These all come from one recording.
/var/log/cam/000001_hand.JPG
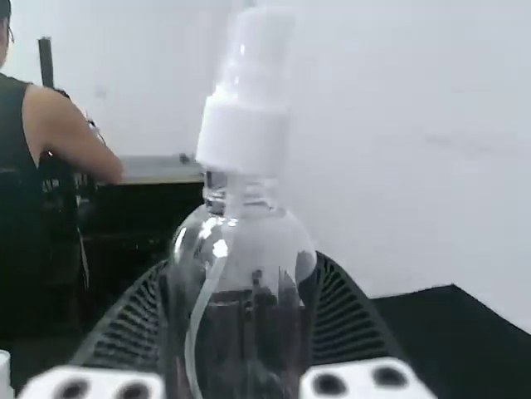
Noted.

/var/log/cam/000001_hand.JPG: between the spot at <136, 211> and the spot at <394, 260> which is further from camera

the spot at <136, 211>

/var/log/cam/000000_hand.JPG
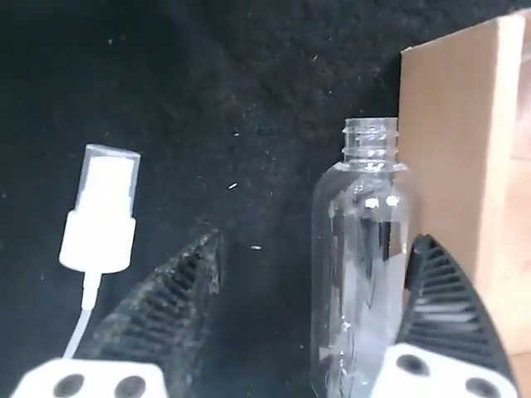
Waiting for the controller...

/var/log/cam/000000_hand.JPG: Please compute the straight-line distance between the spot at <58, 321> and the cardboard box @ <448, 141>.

~165 millimetres

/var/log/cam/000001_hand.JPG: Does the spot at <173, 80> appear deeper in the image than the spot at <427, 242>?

yes

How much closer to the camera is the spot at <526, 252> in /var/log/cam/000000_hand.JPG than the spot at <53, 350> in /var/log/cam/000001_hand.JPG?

226 millimetres

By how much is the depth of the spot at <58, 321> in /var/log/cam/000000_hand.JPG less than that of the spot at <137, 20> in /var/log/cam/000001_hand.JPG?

1460 millimetres

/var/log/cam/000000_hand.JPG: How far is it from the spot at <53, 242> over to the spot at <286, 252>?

~94 millimetres

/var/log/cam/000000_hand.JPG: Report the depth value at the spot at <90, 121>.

~141 millimetres

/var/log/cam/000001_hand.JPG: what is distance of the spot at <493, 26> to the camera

~518 millimetres

